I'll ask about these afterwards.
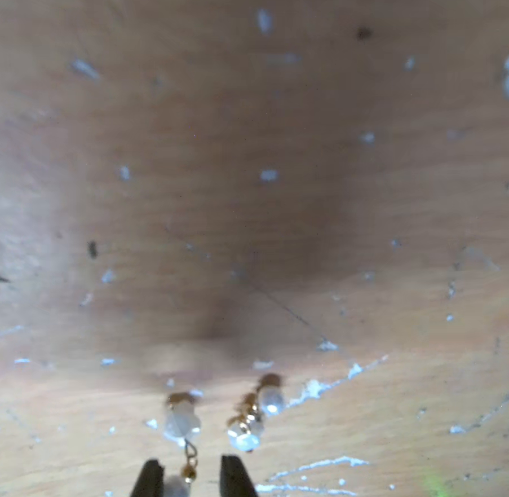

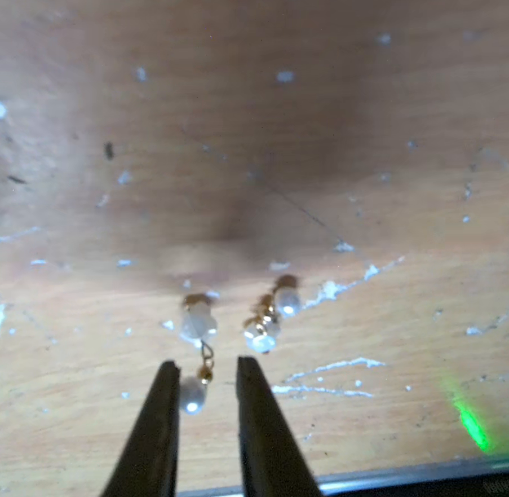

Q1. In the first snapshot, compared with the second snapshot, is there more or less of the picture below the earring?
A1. Less

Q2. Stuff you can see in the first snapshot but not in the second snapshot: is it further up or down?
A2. Up

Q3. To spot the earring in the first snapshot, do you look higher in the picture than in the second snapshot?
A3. No

